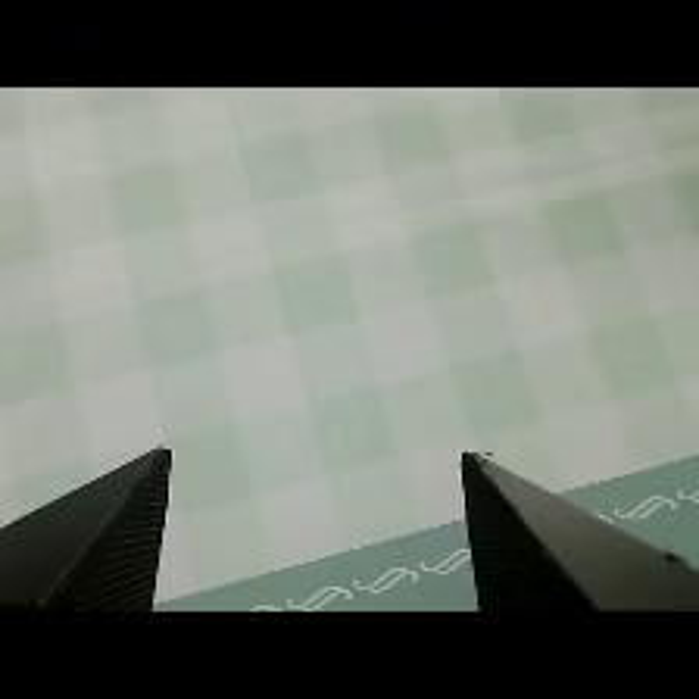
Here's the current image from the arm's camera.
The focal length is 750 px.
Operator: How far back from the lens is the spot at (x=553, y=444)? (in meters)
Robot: ~0.390 meters.
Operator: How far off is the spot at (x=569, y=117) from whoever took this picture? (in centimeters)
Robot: ~43.4 centimeters.
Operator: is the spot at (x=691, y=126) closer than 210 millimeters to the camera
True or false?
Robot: False.
